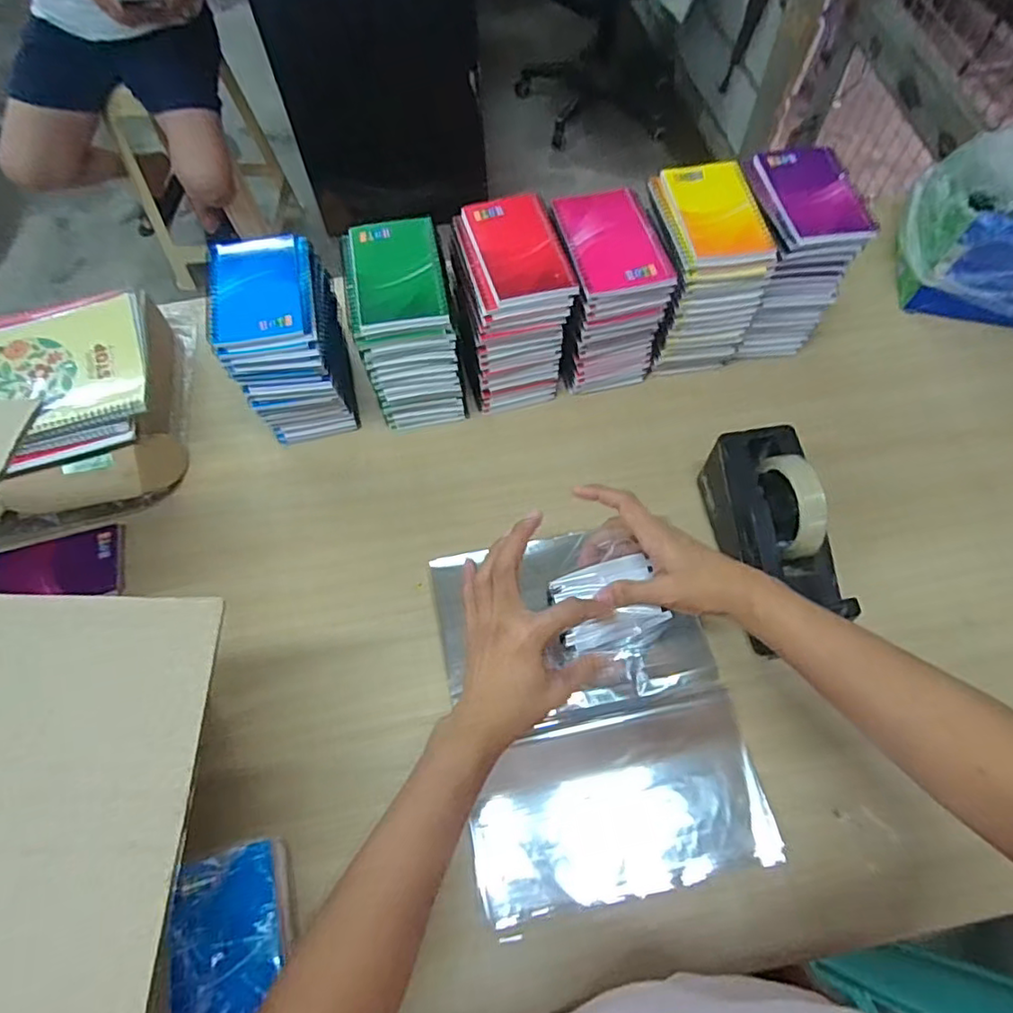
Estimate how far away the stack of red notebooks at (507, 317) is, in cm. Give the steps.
Edges: (506, 197), (528, 405)
True span ≈ 22.8 cm
Apparent span = sqrt((528 - 506)^2 + (405 - 197)^2) = 209 px
Focal length ≈ 600 px
Depth = focal length * true span / apparent span = 600 * 22.8 / 209 = 65.5 cm
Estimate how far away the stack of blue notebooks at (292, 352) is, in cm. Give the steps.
Edges: (254, 239), (299, 442)
True span ≈ 21.9 cm
Apparent span = sqrt((299 - 254)^2 + (442 - 239)^2) = 208 px
Depth = focal length * true span / apparent span = 600 * 21.9 / 208 = 63.2 cm
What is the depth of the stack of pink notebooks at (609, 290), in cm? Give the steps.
Edges: (609, 190), (625, 385)
True span ≈ 21.5 cm
Apparent span = sqrt((625 - 609)^2 + (385 - 190)^2) = 196 px
Depth = focal length * true span / apparent span = 600 * 21.5 / 196 = 65.8 cm
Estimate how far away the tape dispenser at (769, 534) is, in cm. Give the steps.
Edges: (787, 424), (849, 620)
True span ≈ 19.5 cm
Apparent span = sqrt((849 - 787)^2 + (620 - 424)^2) = 206 px
Depth = focal length * true span / apparent span = 600 * 19.5 / 206 = 56.8 cm
